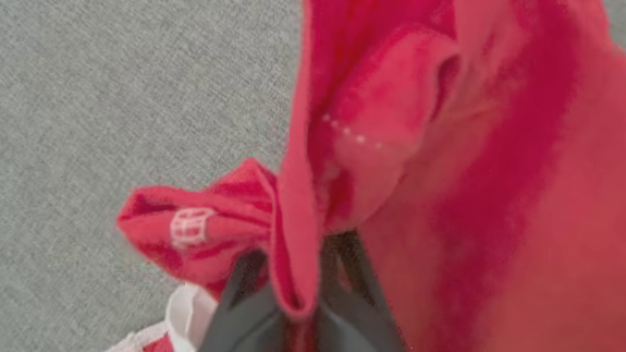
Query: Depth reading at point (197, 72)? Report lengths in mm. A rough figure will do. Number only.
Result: 167
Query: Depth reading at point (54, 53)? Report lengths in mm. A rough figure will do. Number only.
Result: 179
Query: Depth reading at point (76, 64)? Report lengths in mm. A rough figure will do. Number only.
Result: 177
